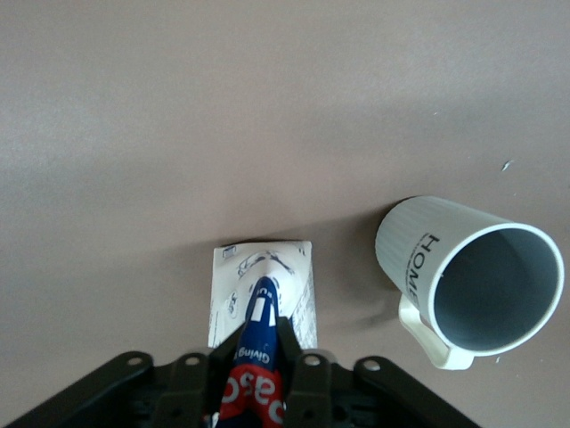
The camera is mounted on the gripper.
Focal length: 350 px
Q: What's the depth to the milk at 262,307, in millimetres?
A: approximately 142 millimetres
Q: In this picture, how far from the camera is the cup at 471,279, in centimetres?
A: approximately 26 centimetres
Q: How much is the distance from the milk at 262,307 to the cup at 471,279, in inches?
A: approximately 8 inches
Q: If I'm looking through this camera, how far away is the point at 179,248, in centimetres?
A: approximately 27 centimetres
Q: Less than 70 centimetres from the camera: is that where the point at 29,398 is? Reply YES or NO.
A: YES
